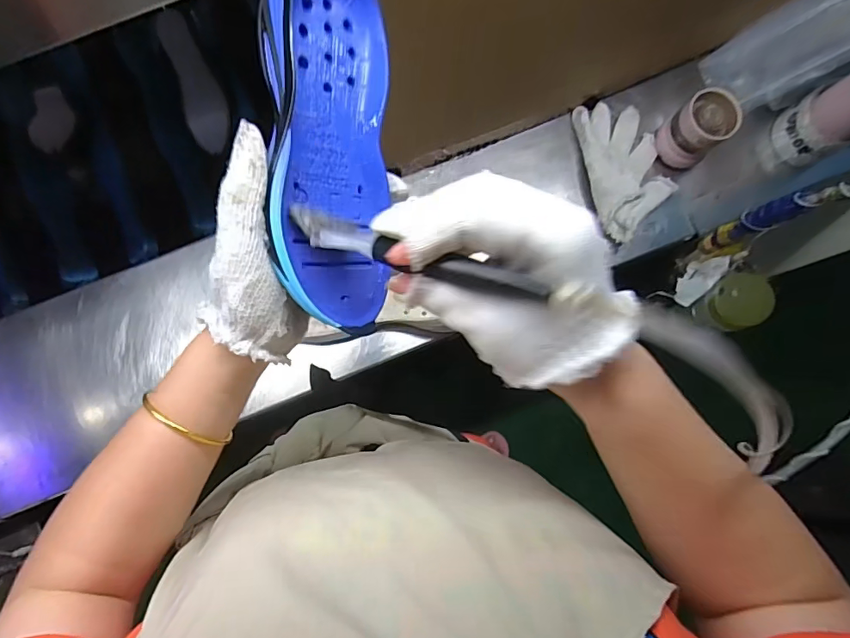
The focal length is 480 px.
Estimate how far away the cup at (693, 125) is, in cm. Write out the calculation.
Opposite edges: (658, 161), (735, 96)
Real span: about 12.6 cm
Apparent span = sqrt((735 - 658)^2 + (161 - 96)^2) = 101 px
Depth = focal length * real span / apparent span = 480 * 12.6 / 101 = 59.9 cm
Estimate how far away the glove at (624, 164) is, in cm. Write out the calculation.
Opposite edges: (572, 111), (632, 236)
Real span: about 18.1 cm
Apparent span = sqrt((632 - 572)^2 + (236 - 111)^2) = 139 px
Depth = focal length * real span / apparent span = 480 * 18.1 / 139 = 62.5 cm
